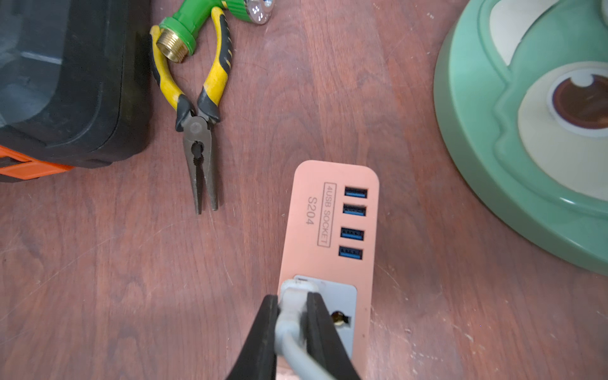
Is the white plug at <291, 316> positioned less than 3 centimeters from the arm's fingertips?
Yes

